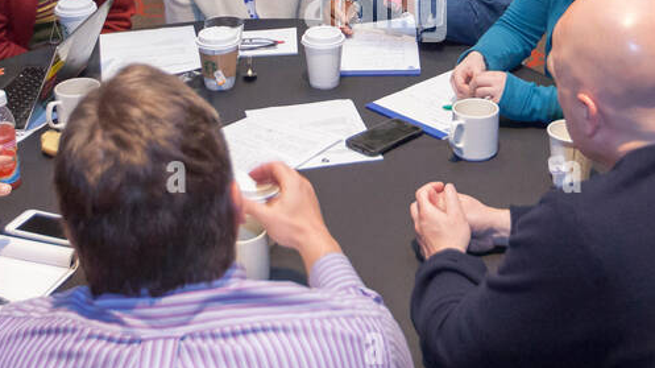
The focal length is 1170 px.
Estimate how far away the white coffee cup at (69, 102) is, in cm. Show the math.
Edges: (97, 79), (57, 127)
True size across the view ≈ 13.0 cm
Size in pixels = sqrt((97 - 57)^2 + (127 - 79)^2) = 62 px
Depth = focal length * true size / size in pixels = 1170 * 13.0 / 62 = 245.3 cm
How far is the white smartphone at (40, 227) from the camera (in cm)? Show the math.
Edges: (3, 230), (69, 241)
True size across the view ≈ 11.7 cm
Size in pixels = sqrt((69 - 3)^2 + (241 - 230)^2) = 67 px
Depth = focal length * true size / size in pixels = 1170 * 11.7 / 67 = 204.3 cm
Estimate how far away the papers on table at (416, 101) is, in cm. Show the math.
Edges: (367, 106), (452, 106)
True size across the view ≈ 18.2 cm
Size in pixels = 452 - 367 = 85 px
Depth = focal length * true size / size in pixels = 1170 * 18.2 / 85 = 250.5 cm
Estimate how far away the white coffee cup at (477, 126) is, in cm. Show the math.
Edges: (473, 97), (473, 161)
True size across the view ≈ 12.3 cm
Size in pixels = 161 - 97 = 64 px
Depth = focal length * true size / size in pixels = 1170 * 12.3 / 64 = 224.9 cm
